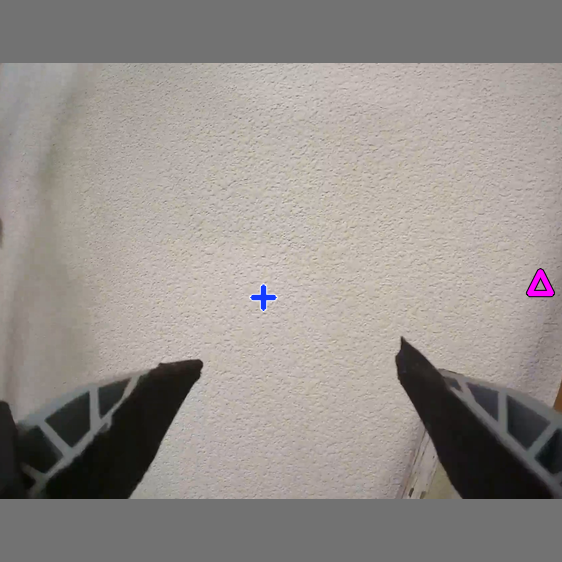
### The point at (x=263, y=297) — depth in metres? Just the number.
0.314

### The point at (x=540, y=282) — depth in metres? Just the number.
0.237

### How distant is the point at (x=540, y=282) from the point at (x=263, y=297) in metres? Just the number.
0.241

